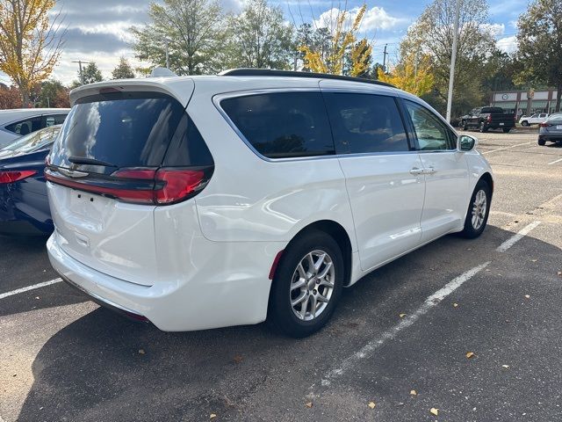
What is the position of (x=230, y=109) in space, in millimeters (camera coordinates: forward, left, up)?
(2646, 312, 628)

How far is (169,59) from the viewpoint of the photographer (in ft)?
110

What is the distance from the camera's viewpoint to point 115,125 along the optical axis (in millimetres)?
2723

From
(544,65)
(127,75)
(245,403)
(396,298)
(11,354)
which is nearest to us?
(245,403)

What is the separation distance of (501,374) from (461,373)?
25 centimetres

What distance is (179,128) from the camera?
8.04 feet

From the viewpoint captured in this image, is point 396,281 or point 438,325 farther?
point 396,281

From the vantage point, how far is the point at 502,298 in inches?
148

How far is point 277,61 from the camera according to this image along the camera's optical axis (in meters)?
38.7

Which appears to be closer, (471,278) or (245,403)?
(245,403)

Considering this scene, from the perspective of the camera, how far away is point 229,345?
311cm

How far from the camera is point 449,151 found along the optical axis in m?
4.56

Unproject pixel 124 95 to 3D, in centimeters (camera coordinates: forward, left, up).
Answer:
(277, 101, 75)

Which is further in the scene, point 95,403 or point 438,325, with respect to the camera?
point 438,325

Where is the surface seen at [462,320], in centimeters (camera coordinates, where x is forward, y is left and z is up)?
(339, -144, -87)

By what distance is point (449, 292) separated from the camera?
3908 mm

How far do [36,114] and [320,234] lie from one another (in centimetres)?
638

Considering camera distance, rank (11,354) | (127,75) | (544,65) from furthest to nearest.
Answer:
(127,75) > (544,65) > (11,354)

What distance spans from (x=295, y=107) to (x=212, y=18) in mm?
33542

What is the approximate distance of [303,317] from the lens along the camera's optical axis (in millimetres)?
3125

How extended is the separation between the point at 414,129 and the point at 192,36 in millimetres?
32657

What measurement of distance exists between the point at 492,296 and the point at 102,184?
10.9ft

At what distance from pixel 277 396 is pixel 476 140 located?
3.68 m
